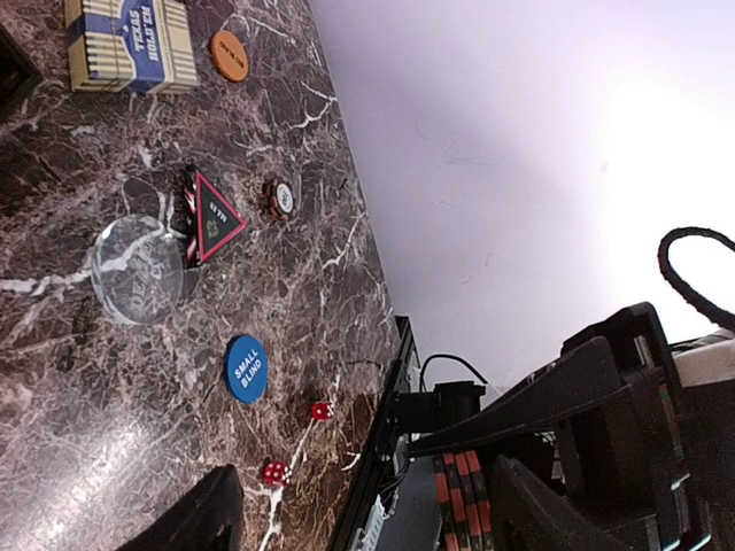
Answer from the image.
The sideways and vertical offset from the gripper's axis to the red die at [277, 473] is 0.064 m left and 0.157 m down.
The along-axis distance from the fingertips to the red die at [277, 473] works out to 0.122 m.
